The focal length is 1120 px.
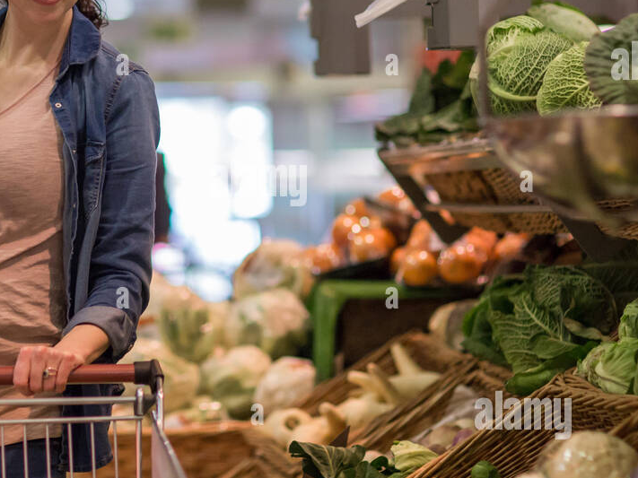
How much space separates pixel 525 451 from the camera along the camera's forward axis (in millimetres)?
2135

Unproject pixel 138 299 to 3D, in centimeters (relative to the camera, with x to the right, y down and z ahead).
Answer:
(-33, 11, 204)

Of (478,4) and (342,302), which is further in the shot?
(342,302)

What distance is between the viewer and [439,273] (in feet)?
12.0

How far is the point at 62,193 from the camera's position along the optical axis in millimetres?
2023

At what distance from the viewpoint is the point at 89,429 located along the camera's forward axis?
2042 millimetres

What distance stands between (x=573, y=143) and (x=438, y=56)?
3248mm

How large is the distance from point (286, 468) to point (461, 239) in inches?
37.1

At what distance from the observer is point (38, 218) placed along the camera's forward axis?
2.03m

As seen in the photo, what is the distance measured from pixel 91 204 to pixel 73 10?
38 cm

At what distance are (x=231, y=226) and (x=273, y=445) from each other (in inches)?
483

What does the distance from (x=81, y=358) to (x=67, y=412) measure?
0.80ft

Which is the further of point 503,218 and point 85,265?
point 503,218

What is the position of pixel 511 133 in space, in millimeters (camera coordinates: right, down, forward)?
(227, -126, 1339)

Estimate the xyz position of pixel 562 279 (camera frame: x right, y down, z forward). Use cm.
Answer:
(52, 9, 242)

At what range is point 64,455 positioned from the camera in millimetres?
2073

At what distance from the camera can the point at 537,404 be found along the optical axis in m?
2.08

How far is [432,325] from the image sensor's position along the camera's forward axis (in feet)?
11.2

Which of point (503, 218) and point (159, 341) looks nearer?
point (503, 218)

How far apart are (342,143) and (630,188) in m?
14.6

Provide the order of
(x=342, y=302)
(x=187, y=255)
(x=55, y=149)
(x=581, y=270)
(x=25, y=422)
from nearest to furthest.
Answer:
1. (x=25, y=422)
2. (x=55, y=149)
3. (x=581, y=270)
4. (x=342, y=302)
5. (x=187, y=255)

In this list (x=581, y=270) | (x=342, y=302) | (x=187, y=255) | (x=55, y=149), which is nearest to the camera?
(x=55, y=149)

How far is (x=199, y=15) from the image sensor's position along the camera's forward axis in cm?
1235
